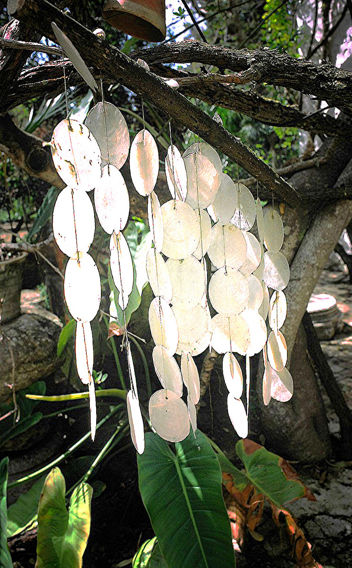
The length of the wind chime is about 19.8 inches.
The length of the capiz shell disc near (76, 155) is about 2.9 inches.
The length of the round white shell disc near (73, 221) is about 2.6 inches.
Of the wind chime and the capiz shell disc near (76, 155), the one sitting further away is the wind chime.
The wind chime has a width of 10.0 inches.
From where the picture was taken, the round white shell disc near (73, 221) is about 24.5 inches away.
